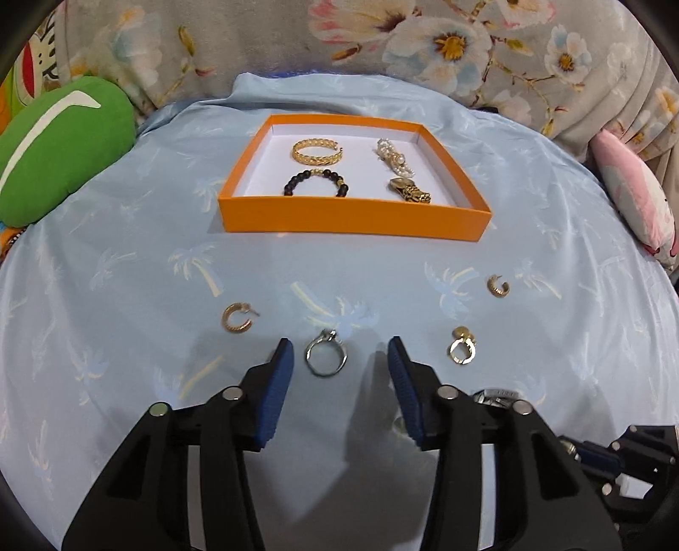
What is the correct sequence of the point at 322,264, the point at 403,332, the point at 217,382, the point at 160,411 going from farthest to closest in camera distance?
the point at 322,264
the point at 403,332
the point at 217,382
the point at 160,411

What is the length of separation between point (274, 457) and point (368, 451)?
0.042 m

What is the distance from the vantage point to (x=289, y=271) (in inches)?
6.42

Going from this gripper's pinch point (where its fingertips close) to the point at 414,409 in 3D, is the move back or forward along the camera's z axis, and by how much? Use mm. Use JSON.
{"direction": "back", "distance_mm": 56}

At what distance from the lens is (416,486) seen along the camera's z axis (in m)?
0.086

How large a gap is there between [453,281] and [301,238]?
0.111 meters

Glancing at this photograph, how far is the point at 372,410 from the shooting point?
0.365 ft

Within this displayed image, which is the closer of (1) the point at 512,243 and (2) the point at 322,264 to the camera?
(2) the point at 322,264

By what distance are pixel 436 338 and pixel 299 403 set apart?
83mm

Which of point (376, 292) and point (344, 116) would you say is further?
point (344, 116)

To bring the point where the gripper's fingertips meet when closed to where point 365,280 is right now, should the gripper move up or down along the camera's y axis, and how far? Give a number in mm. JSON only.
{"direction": "up", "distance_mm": 31}

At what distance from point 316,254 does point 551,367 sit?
0.602ft

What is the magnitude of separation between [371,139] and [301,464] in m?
0.349

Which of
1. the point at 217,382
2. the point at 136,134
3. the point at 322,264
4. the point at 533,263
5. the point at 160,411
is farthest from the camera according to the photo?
the point at 136,134

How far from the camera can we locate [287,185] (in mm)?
219

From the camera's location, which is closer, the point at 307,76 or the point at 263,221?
the point at 263,221

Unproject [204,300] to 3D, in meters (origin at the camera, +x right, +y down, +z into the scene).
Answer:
(-0.082, 0.015, 0.143)

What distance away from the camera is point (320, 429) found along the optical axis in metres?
0.104

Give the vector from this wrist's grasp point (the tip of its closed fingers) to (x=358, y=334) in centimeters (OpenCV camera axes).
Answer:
(1.0, -0.3, 0.8)

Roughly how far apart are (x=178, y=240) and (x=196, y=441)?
0.519 feet

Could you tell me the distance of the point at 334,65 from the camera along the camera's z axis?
36.1 centimetres

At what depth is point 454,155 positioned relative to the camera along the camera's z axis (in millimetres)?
312

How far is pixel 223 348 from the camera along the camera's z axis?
12.5cm

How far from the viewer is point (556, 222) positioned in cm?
23.8

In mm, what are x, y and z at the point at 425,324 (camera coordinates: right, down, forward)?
(50, 29, 145)

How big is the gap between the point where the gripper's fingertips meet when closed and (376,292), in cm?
4.3

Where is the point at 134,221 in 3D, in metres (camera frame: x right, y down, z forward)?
(-0.192, -0.051, 0.186)
